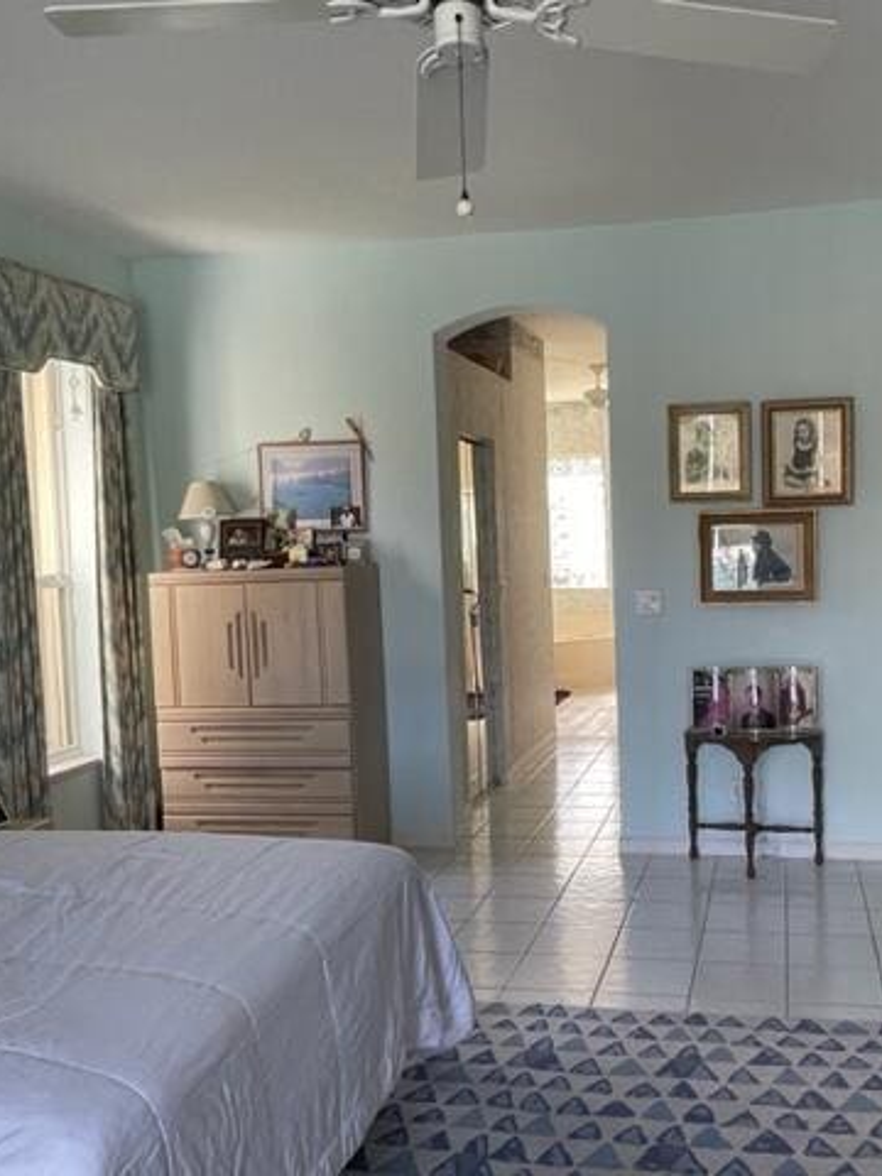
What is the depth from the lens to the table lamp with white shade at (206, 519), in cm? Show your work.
Edge pixels: (222, 485), (192, 545)
Real span parallel to the image plane ≈ 29.3 cm
Span in pixels = √((222 - 192)² + (545 - 485)²) = 67 px
Focal length ≈ 1040 px
Depth = focal length · real span / span in pixels = 1040 · 29.3 / 67 = 454.8 cm
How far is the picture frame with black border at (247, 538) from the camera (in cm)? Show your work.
Edge pixels: (218, 538), (269, 538)
Real span parallel to the image plane ≈ 21.6 cm
Span in pixels = 269 - 218 = 51 px
Depth = focal length · real span / span in pixels = 1040 · 21.6 / 51 = 440.5 cm
